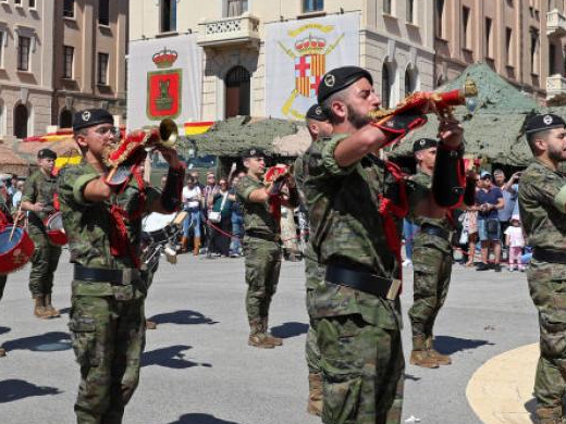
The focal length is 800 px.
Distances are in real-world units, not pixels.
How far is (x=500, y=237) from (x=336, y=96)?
15.0 meters

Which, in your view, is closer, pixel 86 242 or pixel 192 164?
pixel 86 242

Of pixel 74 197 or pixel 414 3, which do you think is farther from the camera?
pixel 414 3

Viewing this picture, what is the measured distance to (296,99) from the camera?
31375mm

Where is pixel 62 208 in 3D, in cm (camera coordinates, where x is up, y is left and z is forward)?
(2, 139, 497)

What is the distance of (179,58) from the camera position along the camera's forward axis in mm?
34216

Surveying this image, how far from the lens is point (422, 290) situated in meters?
7.98

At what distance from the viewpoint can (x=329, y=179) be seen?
3831 millimetres

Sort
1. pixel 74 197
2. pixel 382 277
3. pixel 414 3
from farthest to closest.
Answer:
pixel 414 3
pixel 74 197
pixel 382 277

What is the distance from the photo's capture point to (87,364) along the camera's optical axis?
467cm

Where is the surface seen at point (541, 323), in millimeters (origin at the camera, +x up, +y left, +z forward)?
(-763, -1767, 5734)

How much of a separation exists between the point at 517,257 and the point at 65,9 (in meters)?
36.0

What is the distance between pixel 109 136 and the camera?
16.4ft

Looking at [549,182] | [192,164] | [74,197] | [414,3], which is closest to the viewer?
[74,197]

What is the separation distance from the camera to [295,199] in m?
7.84

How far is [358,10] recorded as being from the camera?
3021cm

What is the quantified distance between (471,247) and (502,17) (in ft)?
90.3

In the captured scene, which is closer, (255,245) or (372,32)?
(255,245)

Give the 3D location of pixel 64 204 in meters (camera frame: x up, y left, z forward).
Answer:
(0.04, 1.36, 4.92)

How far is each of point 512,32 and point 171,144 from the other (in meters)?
42.8

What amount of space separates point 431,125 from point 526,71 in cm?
2435

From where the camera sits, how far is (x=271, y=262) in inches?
348

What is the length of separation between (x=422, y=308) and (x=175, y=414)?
2.91 meters
